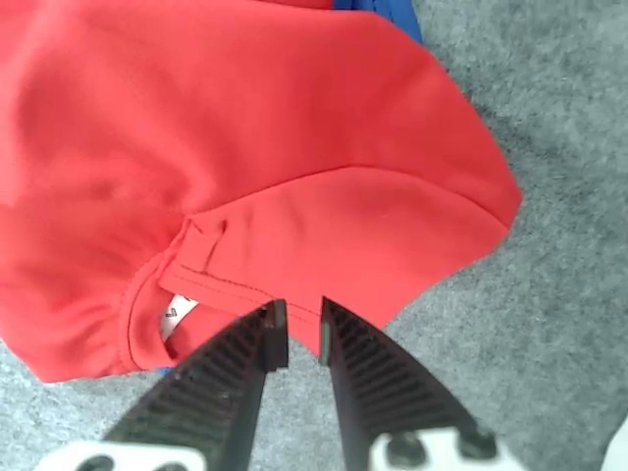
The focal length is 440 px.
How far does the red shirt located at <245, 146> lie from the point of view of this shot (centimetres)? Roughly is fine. 12 cm.
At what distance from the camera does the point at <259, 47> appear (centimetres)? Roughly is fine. 11 cm.
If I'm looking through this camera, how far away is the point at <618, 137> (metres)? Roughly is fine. 0.18 m.
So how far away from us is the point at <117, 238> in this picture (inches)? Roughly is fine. 5 in.
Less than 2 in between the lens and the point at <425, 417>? Nope.
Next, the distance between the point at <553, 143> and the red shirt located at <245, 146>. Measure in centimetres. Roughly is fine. 13 cm.
